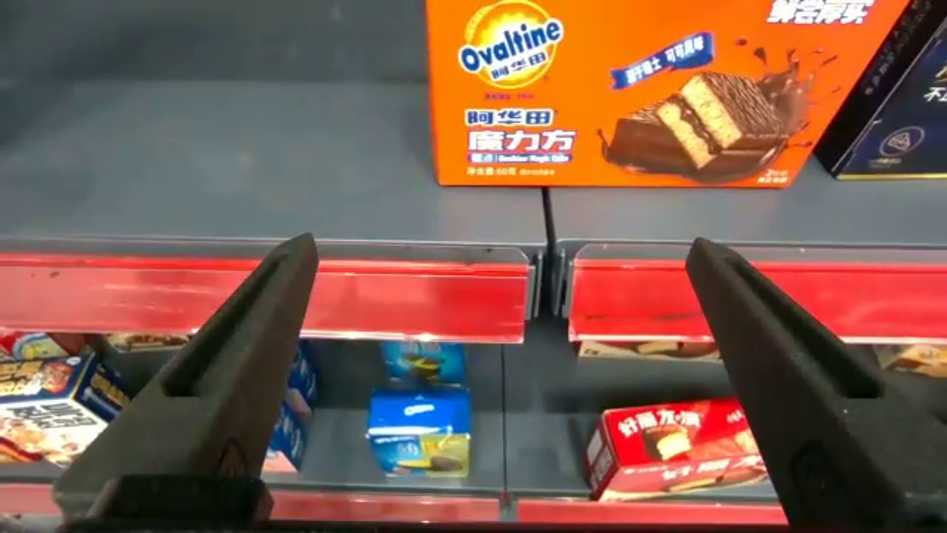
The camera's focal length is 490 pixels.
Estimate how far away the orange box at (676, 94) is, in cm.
20.0
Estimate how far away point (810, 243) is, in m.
0.213
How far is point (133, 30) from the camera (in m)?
0.356
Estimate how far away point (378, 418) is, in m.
0.457
